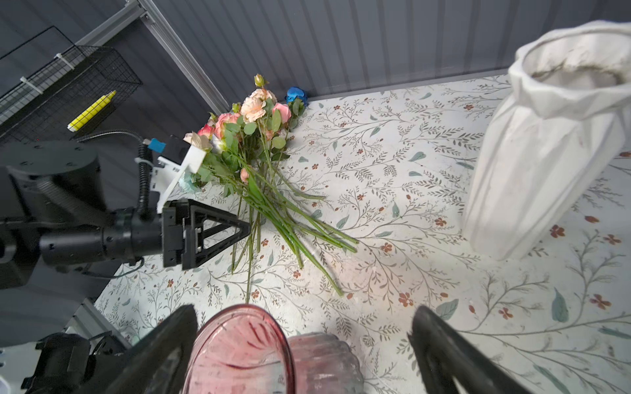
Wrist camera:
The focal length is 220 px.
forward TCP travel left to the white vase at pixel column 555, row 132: 0.088 m.
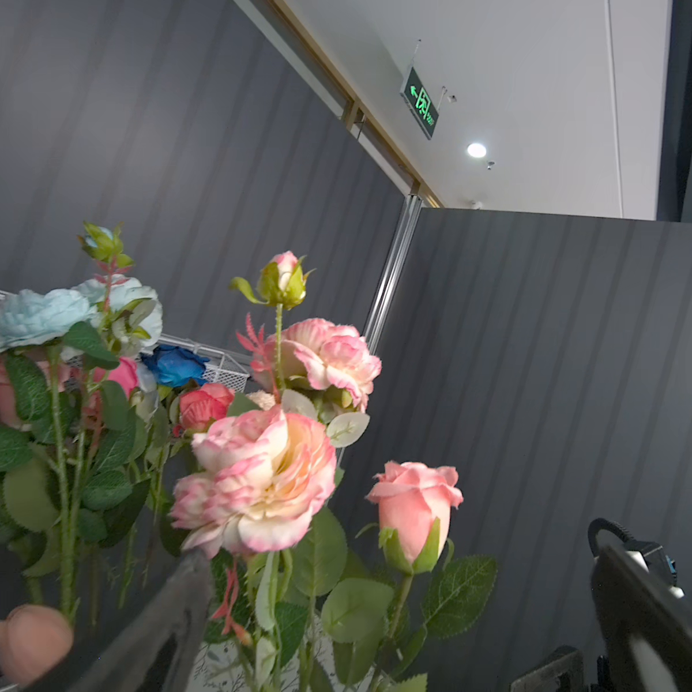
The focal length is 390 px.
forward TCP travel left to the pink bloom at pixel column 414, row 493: 0.111 m.
